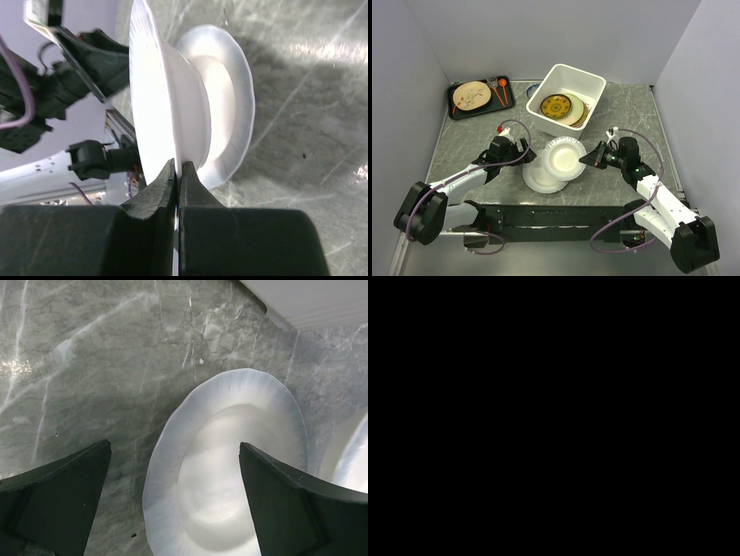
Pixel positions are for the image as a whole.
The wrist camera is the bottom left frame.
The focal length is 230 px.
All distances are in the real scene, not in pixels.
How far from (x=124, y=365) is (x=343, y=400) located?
393mm

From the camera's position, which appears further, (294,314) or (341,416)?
(341,416)

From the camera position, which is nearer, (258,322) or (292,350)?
(258,322)

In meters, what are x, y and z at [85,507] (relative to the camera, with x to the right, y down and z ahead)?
(-0.049, 0.045, 0.113)

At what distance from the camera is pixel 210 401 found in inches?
7.30

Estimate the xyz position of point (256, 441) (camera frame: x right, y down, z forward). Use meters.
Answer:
(0.082, 0.025, 0.252)

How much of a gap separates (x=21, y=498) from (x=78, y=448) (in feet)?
0.351

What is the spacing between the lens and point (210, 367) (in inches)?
9.06

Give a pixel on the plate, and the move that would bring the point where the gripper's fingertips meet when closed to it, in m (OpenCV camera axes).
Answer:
[230,464], offset (0.057, 0.031, 0.097)

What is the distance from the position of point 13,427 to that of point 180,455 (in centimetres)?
11.7

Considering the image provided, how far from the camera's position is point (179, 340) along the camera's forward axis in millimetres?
209

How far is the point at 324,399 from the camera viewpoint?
1.168ft

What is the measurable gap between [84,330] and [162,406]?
8.7 cm

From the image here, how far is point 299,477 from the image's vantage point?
0.088 meters

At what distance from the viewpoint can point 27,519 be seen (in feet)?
0.233

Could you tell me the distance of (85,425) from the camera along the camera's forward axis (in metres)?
0.172

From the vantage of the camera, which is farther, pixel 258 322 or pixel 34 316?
pixel 258 322

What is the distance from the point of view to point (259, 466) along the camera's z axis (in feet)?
0.357
